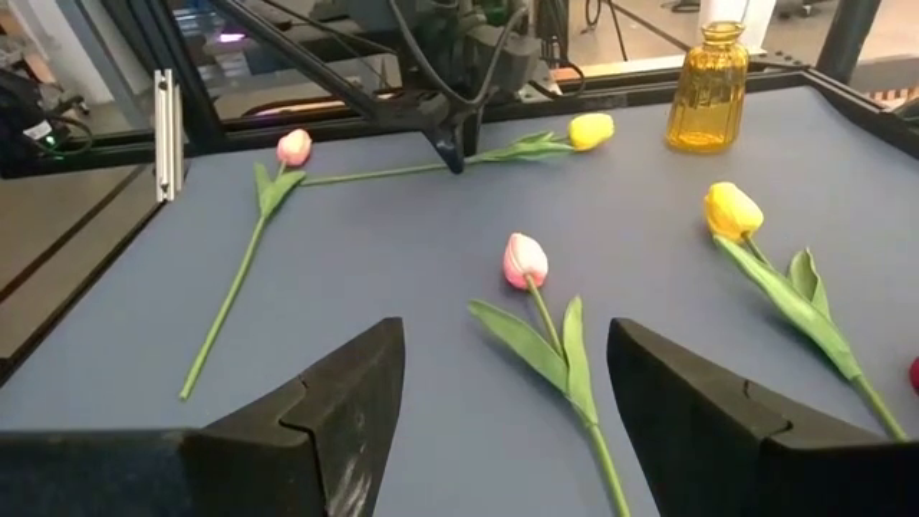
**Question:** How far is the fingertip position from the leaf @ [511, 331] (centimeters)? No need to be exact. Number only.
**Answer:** 18

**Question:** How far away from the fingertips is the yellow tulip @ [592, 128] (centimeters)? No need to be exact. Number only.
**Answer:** 40

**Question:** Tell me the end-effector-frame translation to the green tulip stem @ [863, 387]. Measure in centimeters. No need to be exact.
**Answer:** 20 right; 9 down; 11 forward

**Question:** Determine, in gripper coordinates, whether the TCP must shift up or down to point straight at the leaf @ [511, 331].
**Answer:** down

